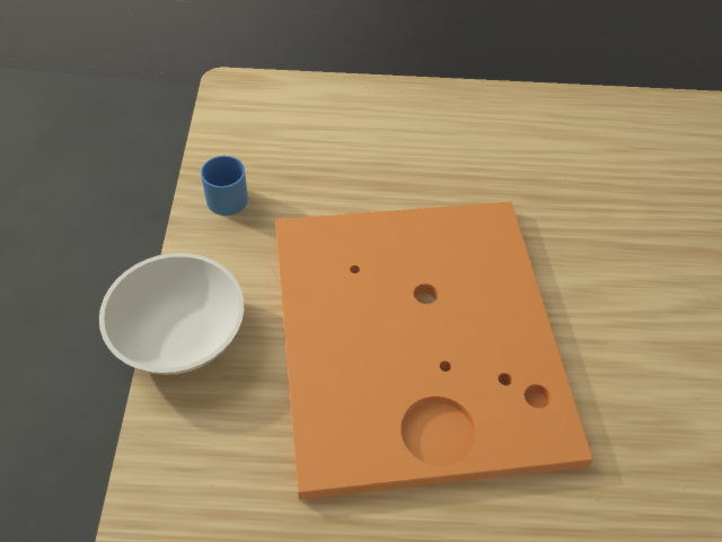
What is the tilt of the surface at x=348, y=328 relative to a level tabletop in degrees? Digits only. 0
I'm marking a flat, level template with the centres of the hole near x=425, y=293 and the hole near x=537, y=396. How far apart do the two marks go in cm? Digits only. 10.0
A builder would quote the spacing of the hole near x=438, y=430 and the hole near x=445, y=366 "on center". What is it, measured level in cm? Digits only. 4.4
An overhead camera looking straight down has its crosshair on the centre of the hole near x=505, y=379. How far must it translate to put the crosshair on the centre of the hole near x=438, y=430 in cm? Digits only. 5.6
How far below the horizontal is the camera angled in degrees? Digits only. 54
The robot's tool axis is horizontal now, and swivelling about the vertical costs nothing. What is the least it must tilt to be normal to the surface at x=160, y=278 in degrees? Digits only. 35
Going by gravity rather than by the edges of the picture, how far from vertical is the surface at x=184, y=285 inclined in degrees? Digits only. 45
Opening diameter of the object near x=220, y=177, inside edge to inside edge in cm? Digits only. 2.9
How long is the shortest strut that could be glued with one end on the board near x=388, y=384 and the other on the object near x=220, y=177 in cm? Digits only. 3.1
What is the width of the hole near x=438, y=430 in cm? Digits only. 4.5
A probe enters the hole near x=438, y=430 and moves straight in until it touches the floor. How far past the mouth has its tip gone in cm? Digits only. 0.7
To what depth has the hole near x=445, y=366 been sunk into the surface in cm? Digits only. 0.8
